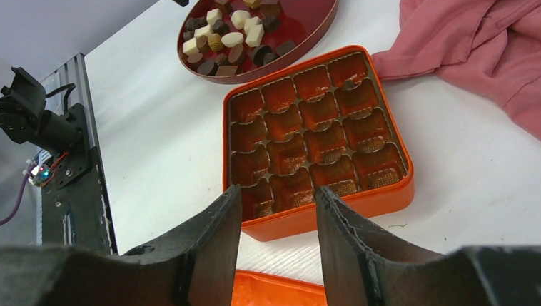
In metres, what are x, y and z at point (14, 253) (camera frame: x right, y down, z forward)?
(-0.029, 0.011, 0.035)

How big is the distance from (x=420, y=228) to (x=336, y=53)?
211 mm

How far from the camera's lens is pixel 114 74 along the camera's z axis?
657 mm

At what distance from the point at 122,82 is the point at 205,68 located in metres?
0.229

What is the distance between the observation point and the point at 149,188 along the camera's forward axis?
45.0 cm

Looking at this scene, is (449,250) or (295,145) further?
(295,145)

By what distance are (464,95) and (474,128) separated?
44 millimetres

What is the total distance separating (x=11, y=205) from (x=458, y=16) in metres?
0.754

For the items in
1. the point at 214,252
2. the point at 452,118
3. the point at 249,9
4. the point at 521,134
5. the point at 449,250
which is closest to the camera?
the point at 214,252

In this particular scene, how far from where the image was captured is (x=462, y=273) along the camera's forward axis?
3.3 cm

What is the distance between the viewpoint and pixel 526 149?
0.914 ft

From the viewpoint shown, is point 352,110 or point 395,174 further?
point 352,110

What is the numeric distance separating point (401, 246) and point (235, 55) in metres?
0.460

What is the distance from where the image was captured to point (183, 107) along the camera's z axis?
51.2 centimetres

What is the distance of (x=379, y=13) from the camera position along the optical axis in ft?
1.441

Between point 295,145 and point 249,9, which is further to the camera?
point 249,9

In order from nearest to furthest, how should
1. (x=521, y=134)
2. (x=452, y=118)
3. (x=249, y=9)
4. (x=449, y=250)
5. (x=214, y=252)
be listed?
(x=214, y=252), (x=449, y=250), (x=521, y=134), (x=452, y=118), (x=249, y=9)

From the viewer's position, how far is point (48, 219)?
19.62 inches

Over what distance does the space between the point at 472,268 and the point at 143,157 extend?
508 mm

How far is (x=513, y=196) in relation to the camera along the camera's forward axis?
26.5cm

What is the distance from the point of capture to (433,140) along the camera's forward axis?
1.045ft

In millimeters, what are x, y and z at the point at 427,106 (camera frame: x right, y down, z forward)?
(176, -52, 339)

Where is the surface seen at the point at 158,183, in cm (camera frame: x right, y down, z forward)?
(-16.1, 4.4, 44.9)
